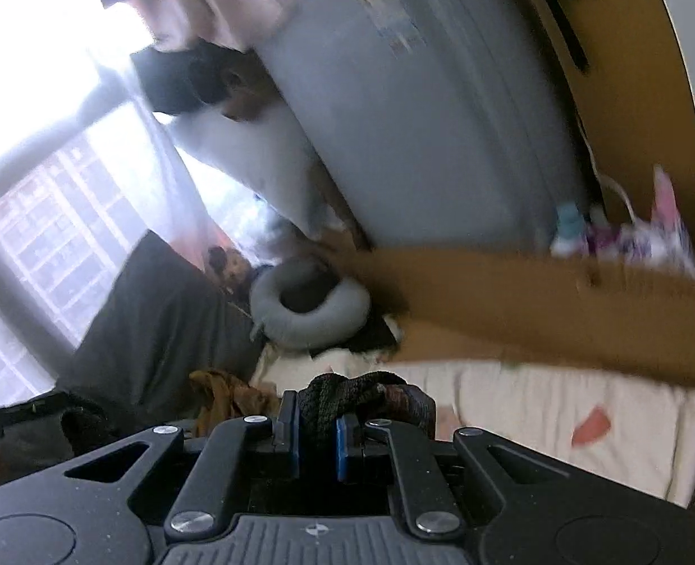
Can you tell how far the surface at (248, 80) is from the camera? 853 mm
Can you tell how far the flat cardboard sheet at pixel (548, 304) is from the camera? 656 mm
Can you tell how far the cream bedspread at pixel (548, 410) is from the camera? 626 mm
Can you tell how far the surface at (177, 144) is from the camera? 1042 mm
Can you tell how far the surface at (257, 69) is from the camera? 844 mm
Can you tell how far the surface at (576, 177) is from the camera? 765 mm
